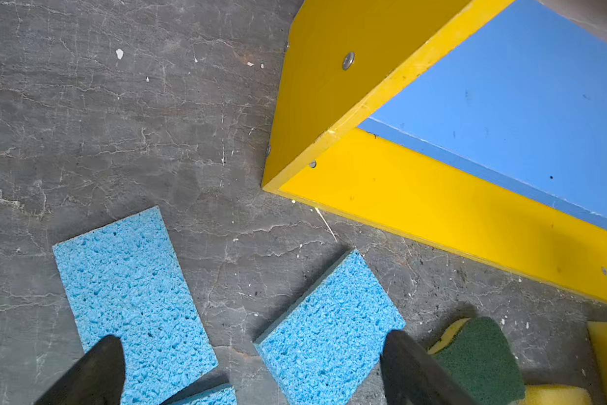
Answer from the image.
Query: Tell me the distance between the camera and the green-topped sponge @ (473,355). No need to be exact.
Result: roughly 12 inches
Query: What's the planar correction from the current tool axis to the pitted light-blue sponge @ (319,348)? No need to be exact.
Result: 2 inches right and 6 inches down
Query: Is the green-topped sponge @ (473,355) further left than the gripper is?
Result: no
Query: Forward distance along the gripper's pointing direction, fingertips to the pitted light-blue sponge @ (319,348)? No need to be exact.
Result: roughly 4 inches
